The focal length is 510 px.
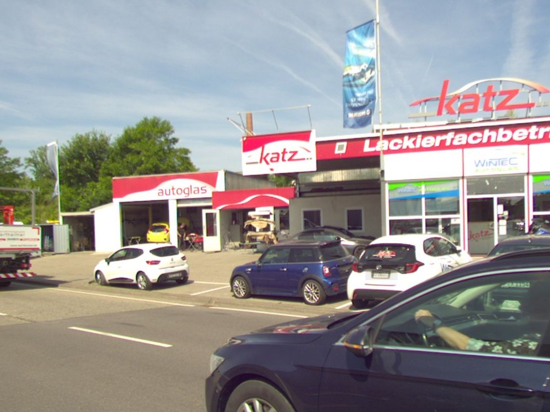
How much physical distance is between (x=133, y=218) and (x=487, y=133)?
90.6ft

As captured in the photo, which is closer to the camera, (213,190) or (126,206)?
(213,190)

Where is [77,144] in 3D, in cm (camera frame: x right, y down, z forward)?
(-1781, -535, 4617)

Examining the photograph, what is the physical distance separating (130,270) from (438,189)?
11022 millimetres

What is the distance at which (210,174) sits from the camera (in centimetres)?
3140

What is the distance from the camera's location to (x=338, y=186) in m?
27.3

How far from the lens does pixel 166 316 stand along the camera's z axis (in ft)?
34.1

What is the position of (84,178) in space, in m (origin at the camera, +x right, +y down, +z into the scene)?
(-17.00, -2.37, 45.54)

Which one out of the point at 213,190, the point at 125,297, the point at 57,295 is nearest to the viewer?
the point at 125,297

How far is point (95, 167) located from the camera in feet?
151

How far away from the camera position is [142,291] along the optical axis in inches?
603

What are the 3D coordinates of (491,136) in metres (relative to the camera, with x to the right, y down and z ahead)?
(7.39, -2.28, 17.59)

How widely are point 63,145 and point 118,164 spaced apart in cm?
501

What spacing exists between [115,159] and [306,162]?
3089cm

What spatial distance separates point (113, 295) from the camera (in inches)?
607

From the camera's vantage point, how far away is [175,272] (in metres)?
16.3

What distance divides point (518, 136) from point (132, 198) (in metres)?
23.6

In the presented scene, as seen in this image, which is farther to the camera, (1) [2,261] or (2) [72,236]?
(2) [72,236]

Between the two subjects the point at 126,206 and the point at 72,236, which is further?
the point at 72,236

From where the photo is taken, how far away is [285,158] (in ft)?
65.2

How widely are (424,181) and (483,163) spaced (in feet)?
6.65

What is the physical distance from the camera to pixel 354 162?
2347 centimetres

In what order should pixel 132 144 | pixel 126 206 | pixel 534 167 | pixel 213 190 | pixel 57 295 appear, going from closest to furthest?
pixel 57 295 → pixel 534 167 → pixel 213 190 → pixel 126 206 → pixel 132 144
